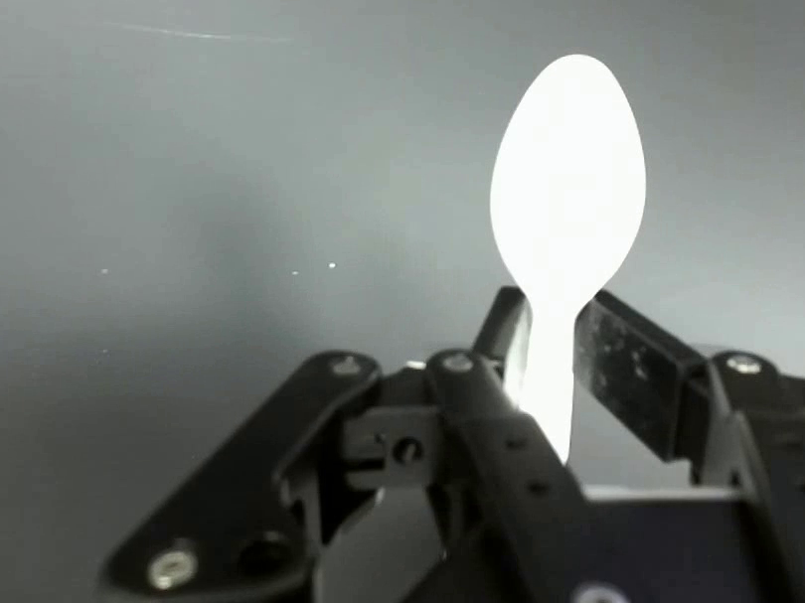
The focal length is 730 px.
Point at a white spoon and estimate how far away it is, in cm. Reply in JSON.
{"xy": [568, 172], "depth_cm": 17.0}
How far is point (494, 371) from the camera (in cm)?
13.3
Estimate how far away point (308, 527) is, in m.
0.091
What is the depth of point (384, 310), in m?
0.304
